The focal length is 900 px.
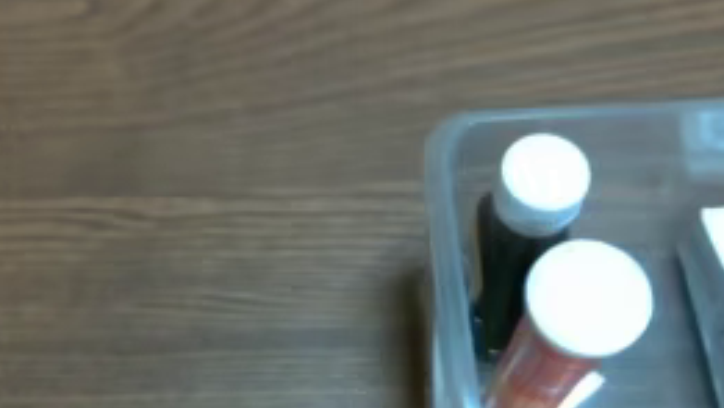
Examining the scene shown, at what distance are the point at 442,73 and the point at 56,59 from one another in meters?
0.20

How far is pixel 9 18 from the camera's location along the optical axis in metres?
0.47

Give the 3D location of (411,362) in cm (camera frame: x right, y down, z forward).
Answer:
(2.1, 6.8, 38.7)

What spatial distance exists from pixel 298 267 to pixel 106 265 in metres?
0.09

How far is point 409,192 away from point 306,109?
0.07 m

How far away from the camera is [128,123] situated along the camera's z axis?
437 millimetres

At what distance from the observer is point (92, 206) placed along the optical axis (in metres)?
0.41

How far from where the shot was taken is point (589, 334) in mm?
247

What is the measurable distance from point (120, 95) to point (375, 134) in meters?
0.13

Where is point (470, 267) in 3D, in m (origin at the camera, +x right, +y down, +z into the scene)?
(0.040, 0.025, 0.345)

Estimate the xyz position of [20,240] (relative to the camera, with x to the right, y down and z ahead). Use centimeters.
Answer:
(-15.7, 1.7, 40.3)

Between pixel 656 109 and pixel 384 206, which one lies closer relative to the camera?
pixel 656 109

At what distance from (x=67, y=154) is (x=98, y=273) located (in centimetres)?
6.7

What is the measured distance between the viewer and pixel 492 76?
0.47 meters

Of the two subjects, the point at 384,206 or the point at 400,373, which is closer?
the point at 400,373

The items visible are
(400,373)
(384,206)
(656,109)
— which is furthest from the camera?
(384,206)

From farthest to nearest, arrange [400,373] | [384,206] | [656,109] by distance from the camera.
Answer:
1. [384,206]
2. [400,373]
3. [656,109]

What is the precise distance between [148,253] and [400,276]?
0.12 m

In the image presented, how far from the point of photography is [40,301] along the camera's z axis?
0.39m

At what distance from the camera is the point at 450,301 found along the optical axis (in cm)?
30.0

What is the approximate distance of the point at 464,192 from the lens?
33.7 centimetres

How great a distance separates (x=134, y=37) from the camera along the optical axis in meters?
0.46
